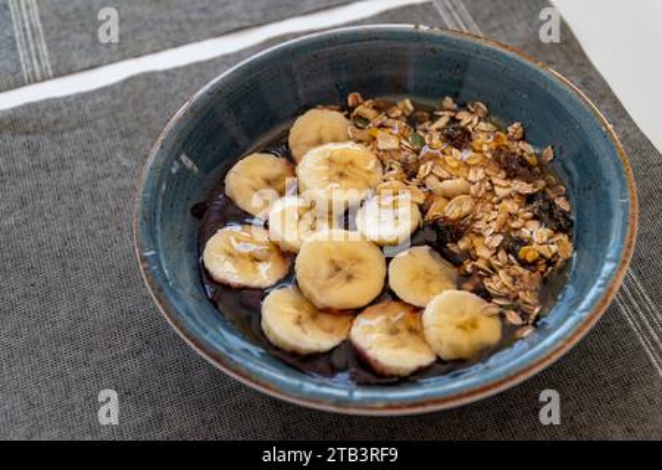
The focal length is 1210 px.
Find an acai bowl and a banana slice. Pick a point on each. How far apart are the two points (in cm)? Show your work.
Acai bowl: pixel (453, 228), depth: about 43.2 cm
Banana slice: pixel (300, 323), depth: about 40.7 cm
Difference in the image plane: about 6.3 cm
Depth difference = 43.2 - 40.7 = 2.5 cm
Distance = sqrt(difference in the image plane^2 + depth difference^2) = sqrt(6.3^2 + 2.5^2) = 6.8 cm
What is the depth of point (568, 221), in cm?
43.0
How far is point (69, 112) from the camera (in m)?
0.51
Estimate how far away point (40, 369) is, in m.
0.43
